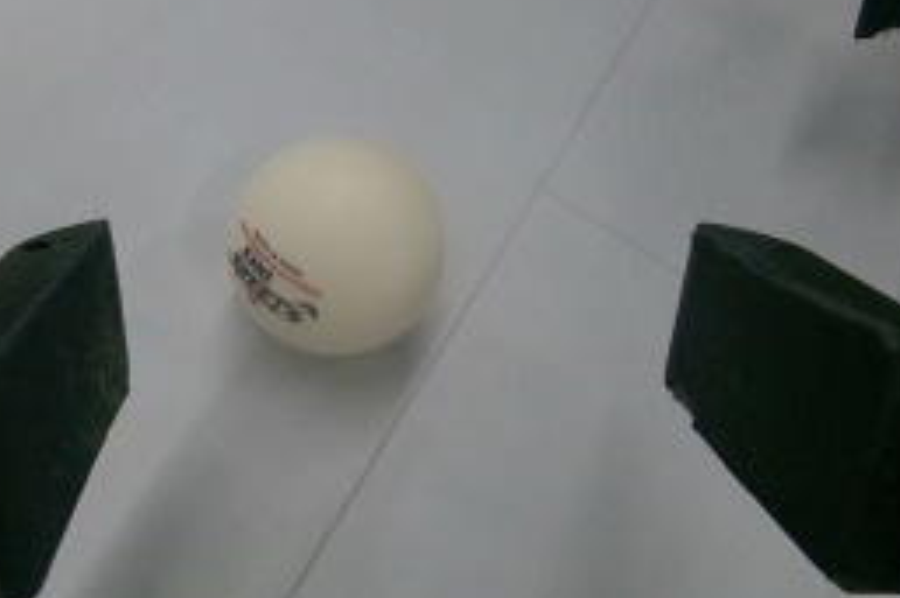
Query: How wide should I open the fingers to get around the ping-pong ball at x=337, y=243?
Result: The span of the ping-pong ball at x=337, y=243 from edge to edge is 37 mm.
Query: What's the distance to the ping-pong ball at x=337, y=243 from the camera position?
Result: Seen from the camera, the ping-pong ball at x=337, y=243 lies at a depth of 123 mm.
